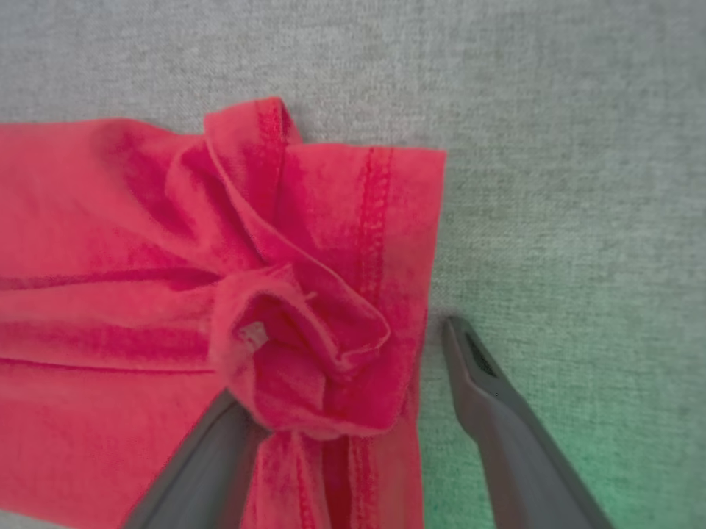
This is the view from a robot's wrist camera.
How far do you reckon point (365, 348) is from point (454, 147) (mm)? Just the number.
57

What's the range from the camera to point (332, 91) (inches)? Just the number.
4.0

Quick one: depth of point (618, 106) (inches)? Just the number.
3.4

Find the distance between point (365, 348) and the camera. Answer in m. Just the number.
0.089

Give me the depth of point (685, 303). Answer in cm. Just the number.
8.2

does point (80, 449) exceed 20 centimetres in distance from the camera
no

